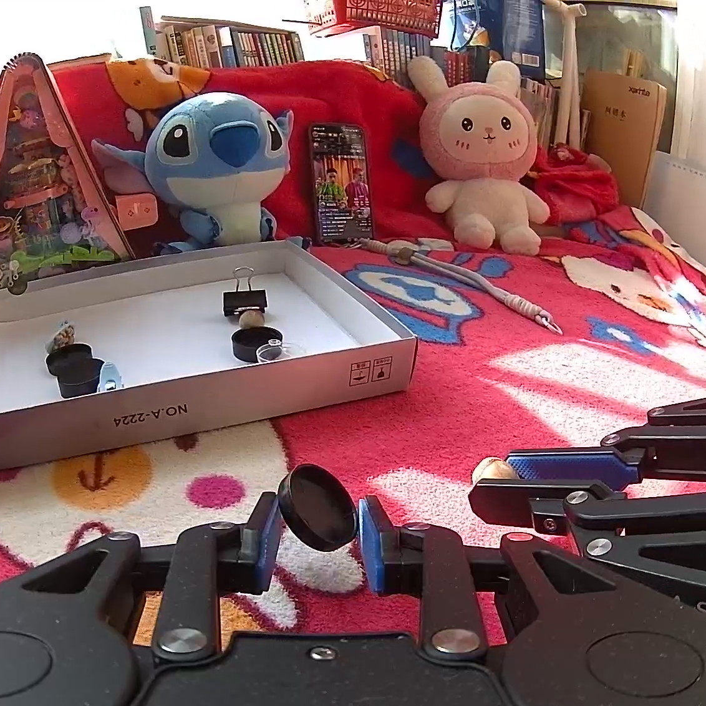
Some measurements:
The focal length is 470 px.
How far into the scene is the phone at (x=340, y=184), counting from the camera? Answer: I'd estimate 53.9 cm.
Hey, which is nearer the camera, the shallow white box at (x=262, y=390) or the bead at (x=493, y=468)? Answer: That's the bead.
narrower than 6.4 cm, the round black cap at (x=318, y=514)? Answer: yes
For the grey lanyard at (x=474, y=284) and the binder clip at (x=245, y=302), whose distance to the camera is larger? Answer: The grey lanyard is further.
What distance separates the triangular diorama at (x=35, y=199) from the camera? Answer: The triangular diorama at (x=35, y=199) sits about 33.1 cm away.
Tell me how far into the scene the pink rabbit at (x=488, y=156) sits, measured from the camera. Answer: That's 52.2 cm.
